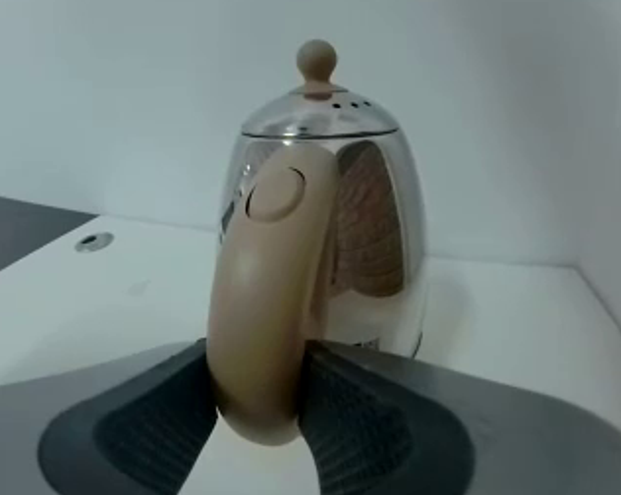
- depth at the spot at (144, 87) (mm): 341
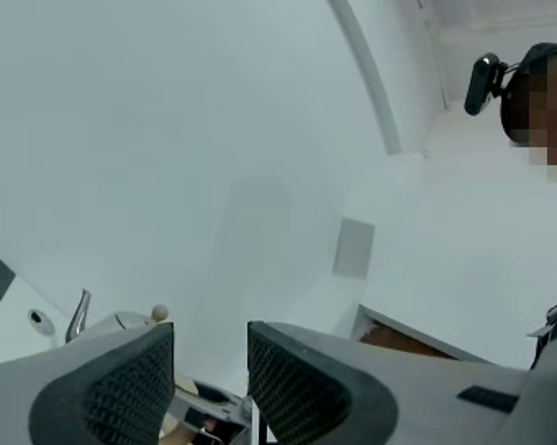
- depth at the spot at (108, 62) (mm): 366
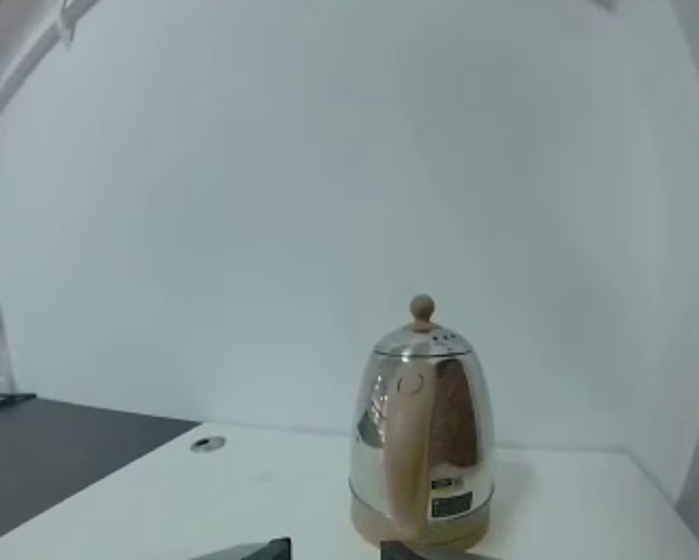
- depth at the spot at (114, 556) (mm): 198
